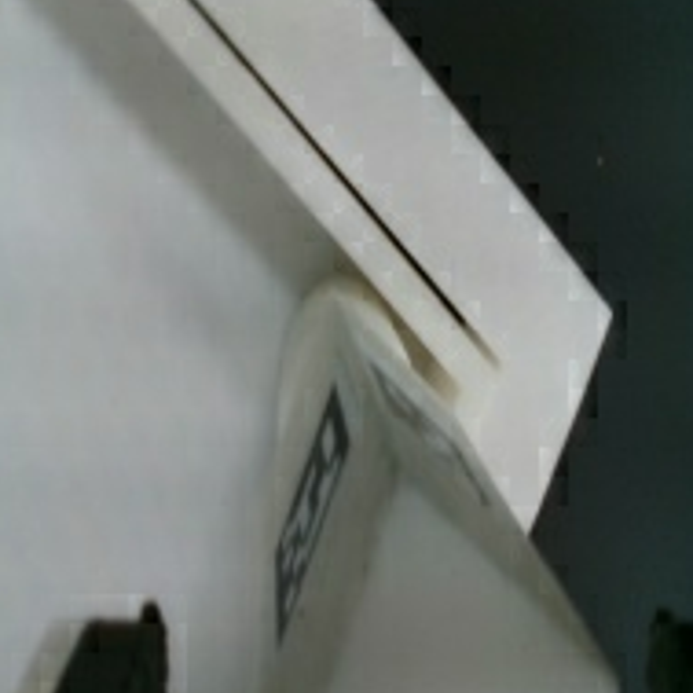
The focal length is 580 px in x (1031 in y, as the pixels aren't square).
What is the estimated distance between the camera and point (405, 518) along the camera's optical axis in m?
0.063

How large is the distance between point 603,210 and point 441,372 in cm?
6.2

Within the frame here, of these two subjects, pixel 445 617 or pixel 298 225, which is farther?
pixel 298 225

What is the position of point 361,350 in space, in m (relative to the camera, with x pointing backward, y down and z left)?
(-0.099, 0.000, -0.003)

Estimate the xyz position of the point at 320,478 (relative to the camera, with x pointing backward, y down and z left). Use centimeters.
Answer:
(-9.1, 1.2, 0.4)

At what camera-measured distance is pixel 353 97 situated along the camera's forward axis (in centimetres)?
12.3

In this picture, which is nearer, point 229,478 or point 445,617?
point 445,617

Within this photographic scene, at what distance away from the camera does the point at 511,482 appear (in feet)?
0.449

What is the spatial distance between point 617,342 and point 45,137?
0.156 metres

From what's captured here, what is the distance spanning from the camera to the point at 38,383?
149 mm

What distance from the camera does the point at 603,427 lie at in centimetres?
16.9

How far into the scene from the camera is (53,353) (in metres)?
0.149

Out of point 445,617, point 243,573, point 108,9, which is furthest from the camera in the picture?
point 243,573

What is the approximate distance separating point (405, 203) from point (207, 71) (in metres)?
0.044

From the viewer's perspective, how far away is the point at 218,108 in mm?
146

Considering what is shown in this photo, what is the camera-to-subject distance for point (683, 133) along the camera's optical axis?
0.162 m

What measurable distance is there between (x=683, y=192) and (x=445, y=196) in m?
0.084

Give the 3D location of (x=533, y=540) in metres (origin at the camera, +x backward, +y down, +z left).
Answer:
(-0.171, 0.033, -0.056)

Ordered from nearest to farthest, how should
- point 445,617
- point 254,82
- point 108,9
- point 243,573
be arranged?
point 445,617
point 254,82
point 108,9
point 243,573

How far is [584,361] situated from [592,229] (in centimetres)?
3.6

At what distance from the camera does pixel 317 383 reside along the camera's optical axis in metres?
0.113

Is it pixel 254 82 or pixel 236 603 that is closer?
pixel 254 82

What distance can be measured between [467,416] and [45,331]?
0.343ft
